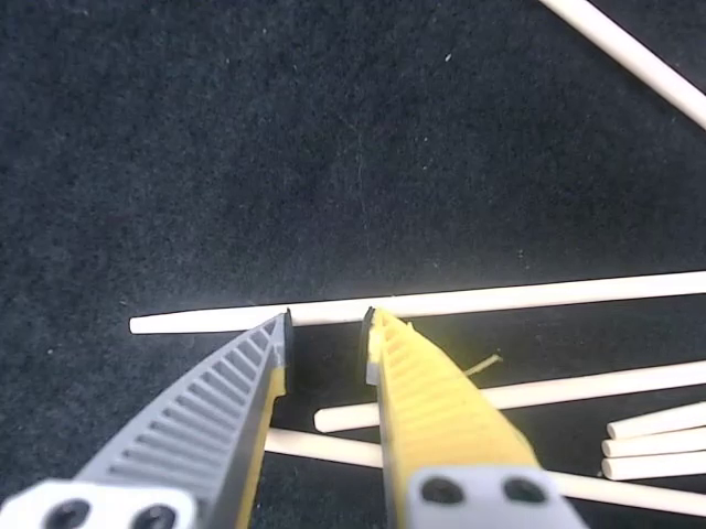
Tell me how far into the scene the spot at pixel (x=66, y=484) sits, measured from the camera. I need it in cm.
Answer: 7.2
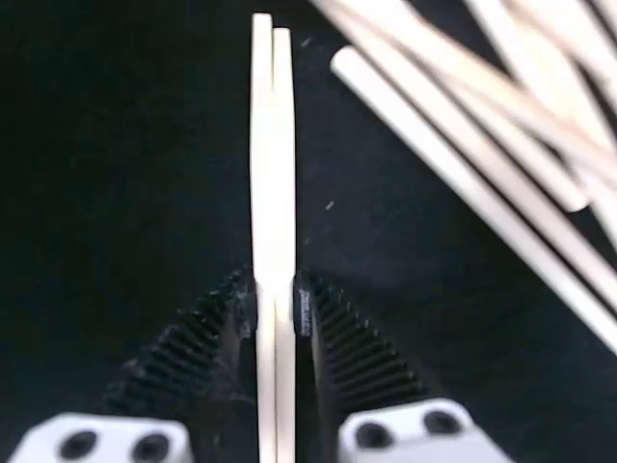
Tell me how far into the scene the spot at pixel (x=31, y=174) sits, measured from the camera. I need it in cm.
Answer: 10.7
